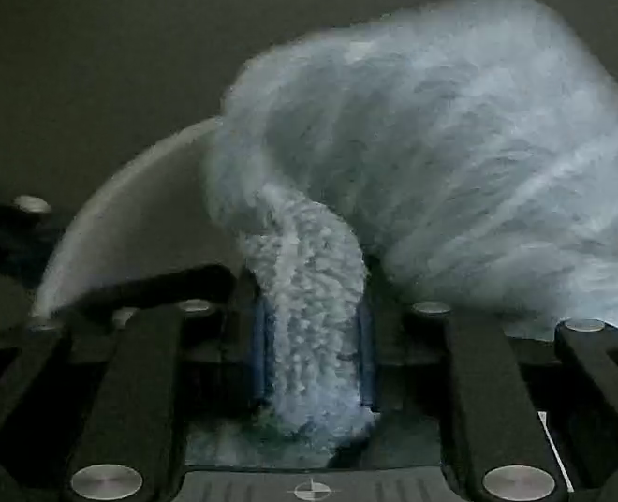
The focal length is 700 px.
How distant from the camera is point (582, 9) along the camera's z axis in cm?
25.6

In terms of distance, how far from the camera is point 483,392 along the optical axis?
7.9 centimetres

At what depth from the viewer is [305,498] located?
6.4 cm

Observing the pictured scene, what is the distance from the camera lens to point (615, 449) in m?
0.073

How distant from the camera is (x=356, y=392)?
0.325ft

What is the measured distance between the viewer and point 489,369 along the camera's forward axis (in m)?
0.084

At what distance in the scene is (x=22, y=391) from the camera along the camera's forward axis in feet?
0.259

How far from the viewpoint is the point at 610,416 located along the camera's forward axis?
7.6 centimetres

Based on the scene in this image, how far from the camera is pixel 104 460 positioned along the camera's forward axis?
0.226 feet
